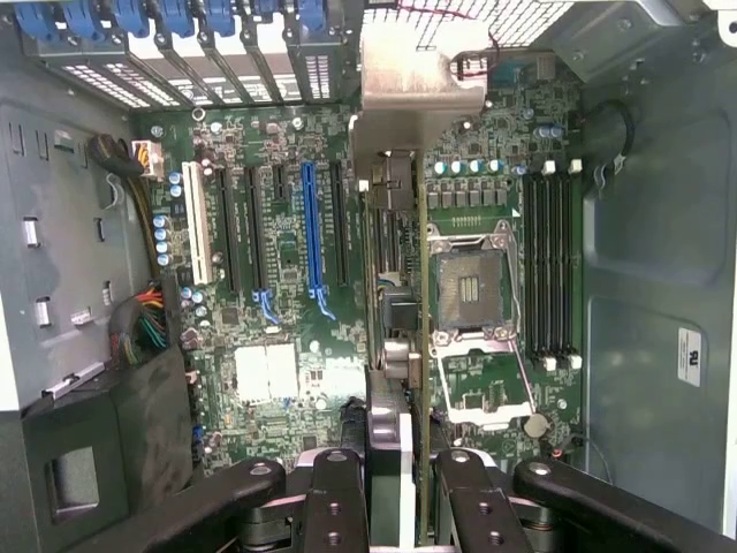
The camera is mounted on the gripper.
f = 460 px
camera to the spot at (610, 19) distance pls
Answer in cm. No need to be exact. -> 22 centimetres.
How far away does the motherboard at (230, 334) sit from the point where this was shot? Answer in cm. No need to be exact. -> I'd say 34 centimetres.
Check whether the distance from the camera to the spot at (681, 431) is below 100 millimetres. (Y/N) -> N
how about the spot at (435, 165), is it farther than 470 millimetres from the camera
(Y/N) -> N
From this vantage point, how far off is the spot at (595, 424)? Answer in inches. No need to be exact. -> Roughly 14 inches.
